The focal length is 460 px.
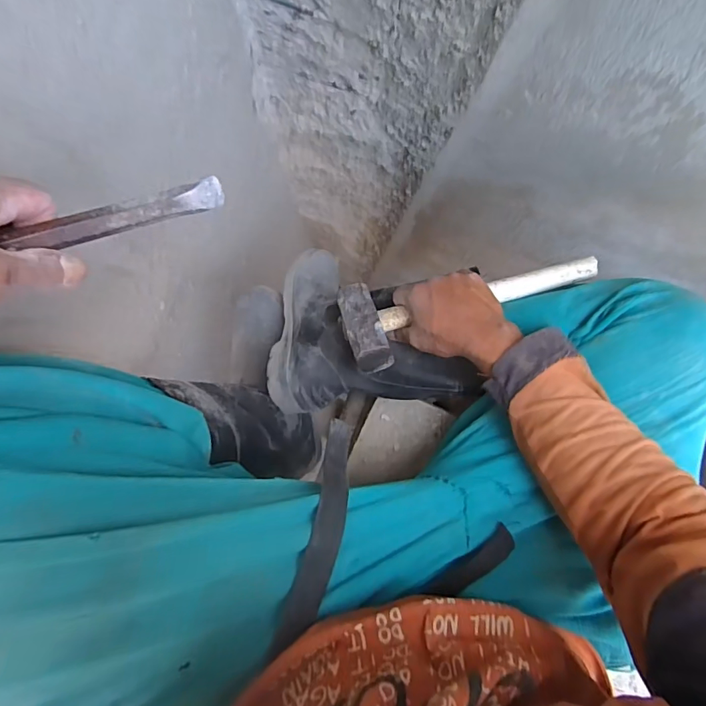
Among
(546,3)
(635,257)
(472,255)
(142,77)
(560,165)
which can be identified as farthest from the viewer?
(472,255)

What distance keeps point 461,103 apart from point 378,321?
0.979 ft

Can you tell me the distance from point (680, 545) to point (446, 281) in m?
0.292

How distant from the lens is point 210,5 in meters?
0.465

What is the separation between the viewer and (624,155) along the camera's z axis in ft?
1.630

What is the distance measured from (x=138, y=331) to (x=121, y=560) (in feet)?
1.357

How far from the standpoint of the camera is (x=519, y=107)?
0.495 m

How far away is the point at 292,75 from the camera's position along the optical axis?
646mm

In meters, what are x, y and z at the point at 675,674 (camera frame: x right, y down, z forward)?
(0.174, 0.172, 0.240)

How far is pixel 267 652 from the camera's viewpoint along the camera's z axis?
1.052 ft

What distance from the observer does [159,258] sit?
603 millimetres

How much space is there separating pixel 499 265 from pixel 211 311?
2.070 feet

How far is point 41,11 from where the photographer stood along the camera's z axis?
0.297m

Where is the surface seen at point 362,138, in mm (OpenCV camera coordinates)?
(18, -359, 746)

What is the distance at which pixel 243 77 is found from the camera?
23.57 inches

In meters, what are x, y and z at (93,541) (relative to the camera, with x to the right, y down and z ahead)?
(-0.134, 0.098, 0.263)

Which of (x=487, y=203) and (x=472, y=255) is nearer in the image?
(x=487, y=203)

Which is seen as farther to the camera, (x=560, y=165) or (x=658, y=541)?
(x=560, y=165)

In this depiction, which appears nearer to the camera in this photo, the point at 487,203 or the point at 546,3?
the point at 546,3

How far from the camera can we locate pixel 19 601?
0.253 metres

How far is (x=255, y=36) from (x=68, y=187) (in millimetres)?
354

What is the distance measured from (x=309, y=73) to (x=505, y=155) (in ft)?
0.975

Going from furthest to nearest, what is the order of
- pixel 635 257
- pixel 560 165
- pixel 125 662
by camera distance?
pixel 635 257, pixel 560 165, pixel 125 662
